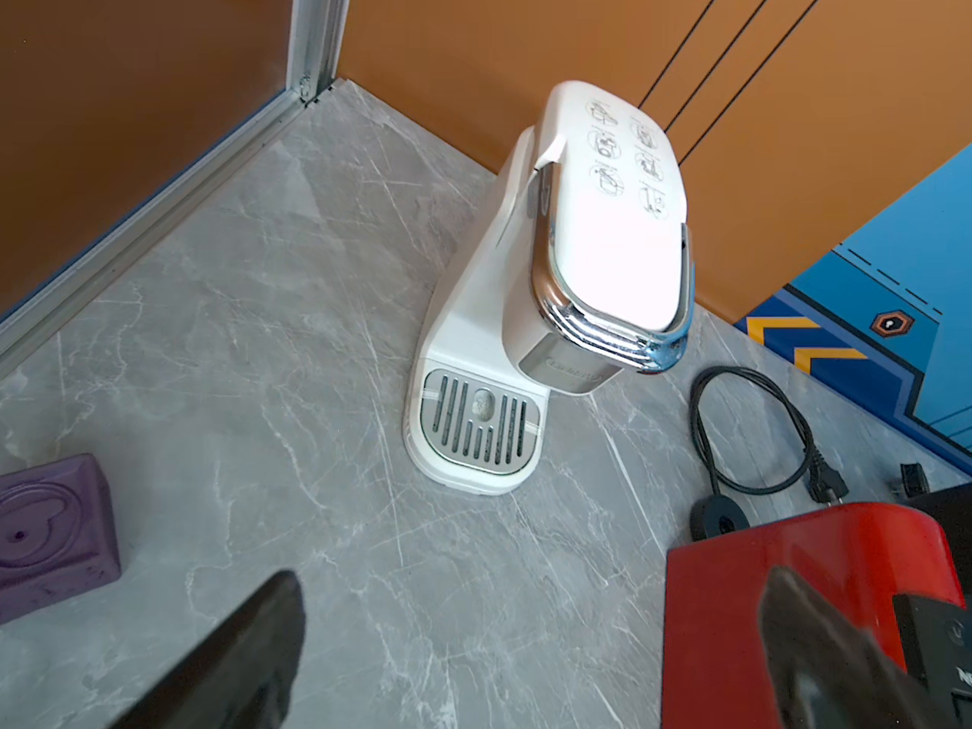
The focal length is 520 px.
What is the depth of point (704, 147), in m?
0.561
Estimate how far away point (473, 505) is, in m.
0.404
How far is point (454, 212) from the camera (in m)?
0.557
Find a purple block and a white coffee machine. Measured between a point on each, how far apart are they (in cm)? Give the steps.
Purple block: pixel (32, 534), depth ~ 24.6 cm
White coffee machine: pixel (565, 294), depth ~ 24.1 cm
Difference across the image ~ 27.5 cm
Depth difference = 24.6 - 24.1 = 0.5 cm
Total distance = sqrt(difference across the image**2 + depth difference**2) = sqrt(27.5**2 + 0.5**2) = 27.5 cm
